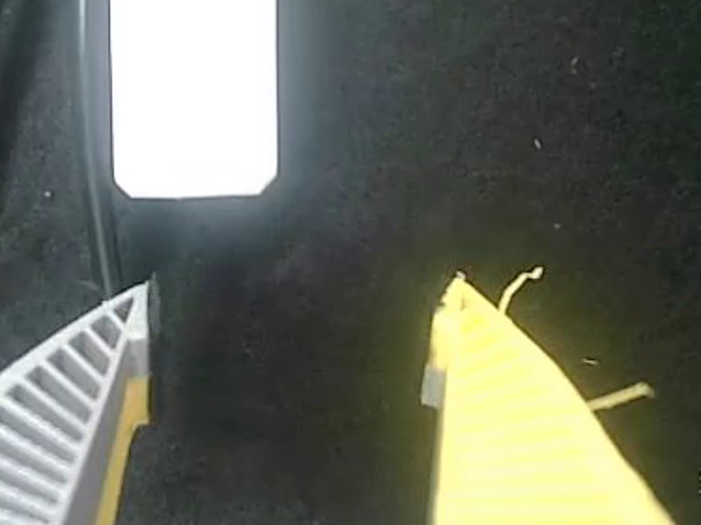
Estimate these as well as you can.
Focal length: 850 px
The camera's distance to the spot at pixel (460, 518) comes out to 0.091 metres.
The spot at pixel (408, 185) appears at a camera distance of 0.139 metres.
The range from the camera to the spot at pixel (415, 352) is 0.143 metres.
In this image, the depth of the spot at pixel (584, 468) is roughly 0.098 metres.
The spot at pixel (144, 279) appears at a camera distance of 0.136 metres.
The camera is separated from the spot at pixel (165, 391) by 0.139 metres.
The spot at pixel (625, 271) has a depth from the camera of 0.145 metres.
